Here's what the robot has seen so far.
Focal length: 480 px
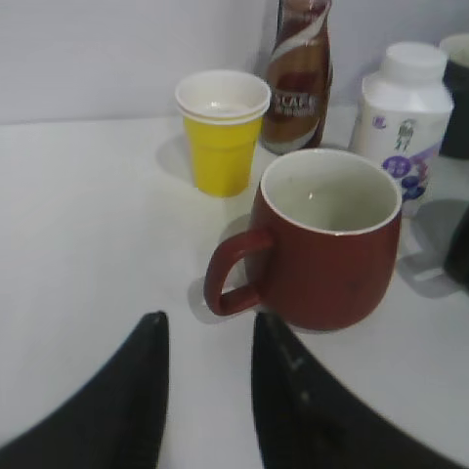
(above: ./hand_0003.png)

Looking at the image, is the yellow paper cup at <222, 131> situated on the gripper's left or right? Right, no doubt.
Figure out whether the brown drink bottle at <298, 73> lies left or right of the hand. Easy: right.
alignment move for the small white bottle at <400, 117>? Translate 12.9 centimetres right and 2.3 centimetres up.
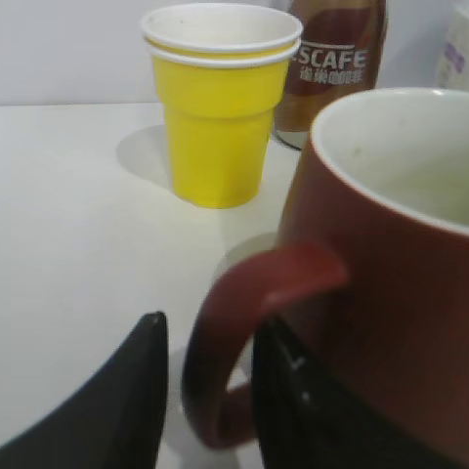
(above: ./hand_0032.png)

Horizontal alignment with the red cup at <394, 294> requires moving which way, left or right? Going by the photo, right.
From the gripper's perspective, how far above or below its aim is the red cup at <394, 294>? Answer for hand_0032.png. Go 2.4 centimetres up.
